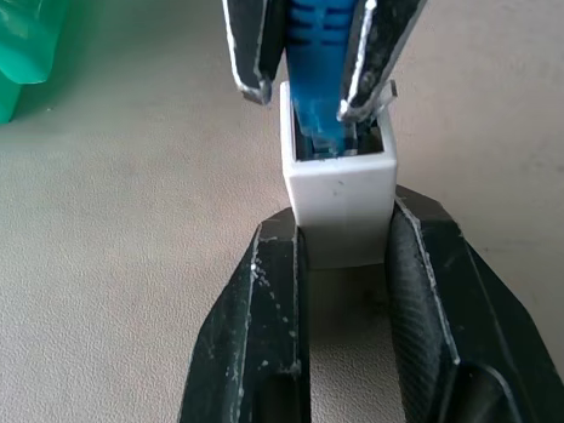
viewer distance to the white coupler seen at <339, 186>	77 mm
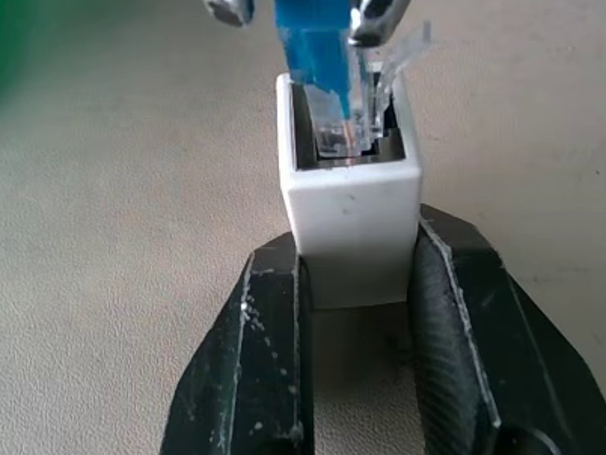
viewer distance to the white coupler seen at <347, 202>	77 mm
